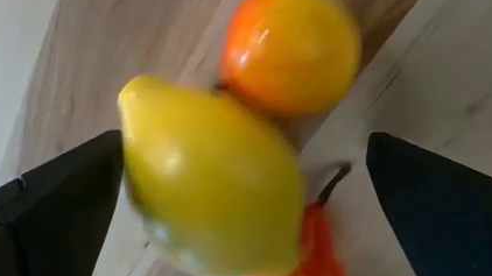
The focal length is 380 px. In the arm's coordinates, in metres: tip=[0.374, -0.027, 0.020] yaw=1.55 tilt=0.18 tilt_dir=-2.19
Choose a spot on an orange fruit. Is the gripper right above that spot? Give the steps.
Orange fruit: at (289, 48)
Spot straight below the gripper: (246, 155)
Offset right in the image ~ 0.010 m
Offset up in the image ~ 0.033 m
Image right, in the arm's axes = (cos(yaw), sin(yaw)) = (cos(1.55), sin(1.55)) = (0.021, 1.000)
Image up, in the arm's axes = (-sin(yaw), cos(yaw)) = (-1.000, 0.021)
Move = offset right * image right + offset up * image up = 0.010 * (0.021, 1.000) + 0.033 * (-1.000, 0.021) = (-0.033, 0.011) m
Goal = tip + move = (0.374, -0.027) + (-0.033, 0.011) = (0.341, -0.016) m
Distance to move = sqrt((-0.033)**2 + 0.011**2) = 0.035 m
Lined up (within 0.02 m)? 0.035 >= 0.02, so no
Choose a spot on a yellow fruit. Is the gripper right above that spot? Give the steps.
Yellow fruit: at (209, 181)
Spot straight below the gripper: (246, 155)
Offset right in the image ~ -0.006 m
Offset up in the image ~ 0.004 m
Image right, in the arm's axes = (cos(yaw), sin(yaw)) = (cos(1.55), sin(1.55)) = (0.021, 1.000)
Image up, in the arm's axes = (-sin(yaw), cos(yaw)) = (-1.000, 0.021)
Move = offset right * image right + offset up * image up = -0.006 * (0.021, 1.000) + 0.004 * (-1.000, 0.021) = (-0.004, -0.006) m
Goal = tip + move = (0.374, -0.027) + (-0.004, -0.006) = (0.370, -0.033) m
Distance to move = sqrt((-0.004)**2 + (-0.006)**2) = 0.007 m
Lined up (within 0.02 m)? 0.007 < 0.02, so yes
